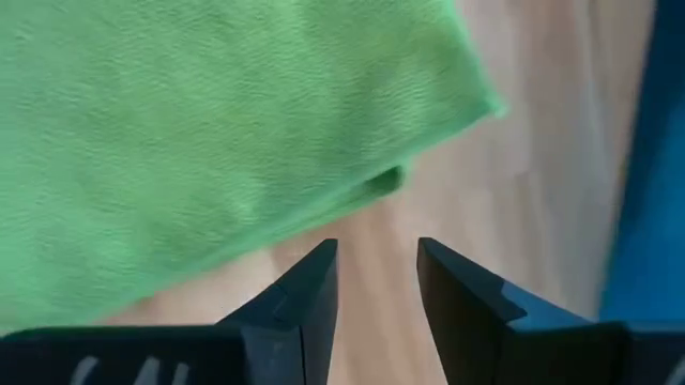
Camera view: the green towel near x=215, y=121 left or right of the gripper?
Aligning the TCP with the green towel near x=215, y=121 requires a shift to the left.
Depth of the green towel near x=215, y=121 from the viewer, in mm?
Along the camera's viewing axis, the green towel near x=215, y=121 is 129 mm out.
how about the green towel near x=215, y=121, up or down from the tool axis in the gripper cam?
As shown by the wrist cam, the gripper reaches the green towel near x=215, y=121 in aim by moving up.
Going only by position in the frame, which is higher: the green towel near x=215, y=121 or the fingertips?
The green towel near x=215, y=121 is higher in the frame.
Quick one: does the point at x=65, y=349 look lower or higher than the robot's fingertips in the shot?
The point at x=65, y=349 is lower in the shot.
